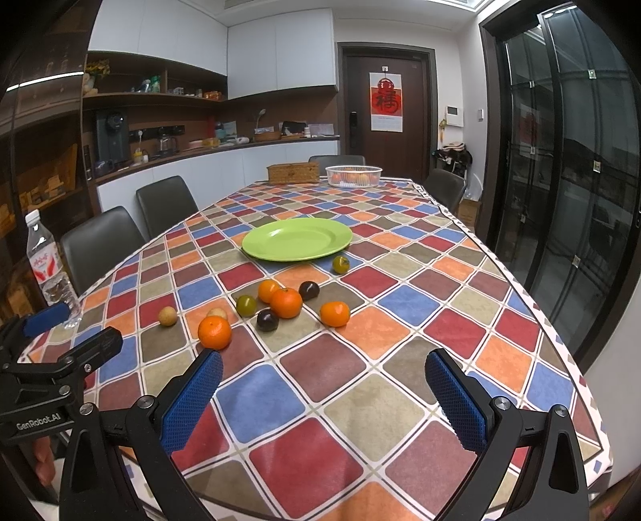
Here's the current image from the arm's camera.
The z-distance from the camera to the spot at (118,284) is 38.8 centimeters.
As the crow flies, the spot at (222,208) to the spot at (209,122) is 196.0 centimeters.
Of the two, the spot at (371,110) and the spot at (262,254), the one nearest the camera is the spot at (262,254).
